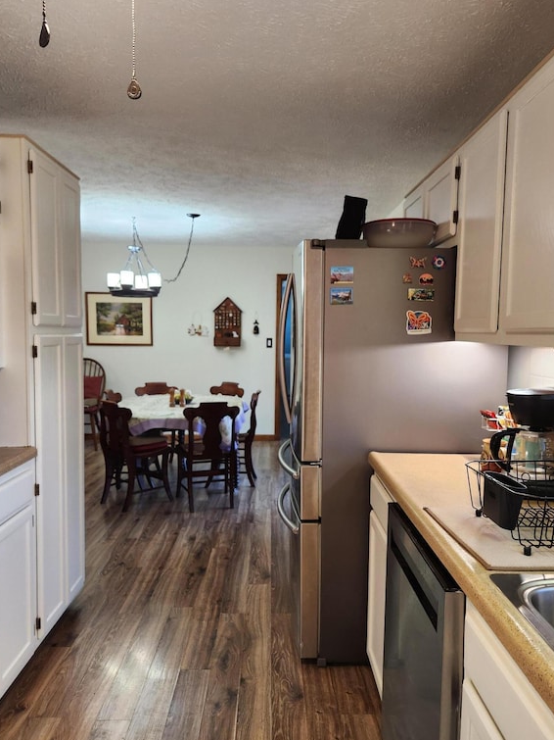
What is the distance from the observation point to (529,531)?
1.39 meters

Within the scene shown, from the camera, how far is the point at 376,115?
2.61 m

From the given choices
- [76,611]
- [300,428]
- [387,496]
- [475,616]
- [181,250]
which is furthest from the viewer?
[181,250]

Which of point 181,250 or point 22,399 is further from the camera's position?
point 181,250

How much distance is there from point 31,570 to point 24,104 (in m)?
2.12

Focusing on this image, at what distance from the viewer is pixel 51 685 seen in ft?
7.24

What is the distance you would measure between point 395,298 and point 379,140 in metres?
1.20

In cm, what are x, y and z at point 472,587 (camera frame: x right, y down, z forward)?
(42, 46, 112)

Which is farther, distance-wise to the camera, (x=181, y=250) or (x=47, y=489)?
(x=181, y=250)

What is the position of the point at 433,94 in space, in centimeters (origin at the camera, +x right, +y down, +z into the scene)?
(70, -122, 238)

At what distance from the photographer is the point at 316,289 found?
2.23 metres

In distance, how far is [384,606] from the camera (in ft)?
6.53

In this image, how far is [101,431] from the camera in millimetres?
4585

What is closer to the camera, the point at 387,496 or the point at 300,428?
the point at 387,496

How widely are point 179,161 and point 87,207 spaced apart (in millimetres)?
1746

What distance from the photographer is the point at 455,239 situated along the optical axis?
2.20 metres

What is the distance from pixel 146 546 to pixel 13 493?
5.61ft

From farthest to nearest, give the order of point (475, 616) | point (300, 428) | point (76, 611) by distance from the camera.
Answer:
point (76, 611) > point (300, 428) > point (475, 616)

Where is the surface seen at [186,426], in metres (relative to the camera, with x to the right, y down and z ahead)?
(-0.76, 0.48, 4.50)

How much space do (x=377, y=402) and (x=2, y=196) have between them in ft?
5.71

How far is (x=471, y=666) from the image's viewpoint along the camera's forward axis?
1.13 meters

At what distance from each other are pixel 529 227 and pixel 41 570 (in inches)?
91.1

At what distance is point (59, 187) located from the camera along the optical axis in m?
2.51
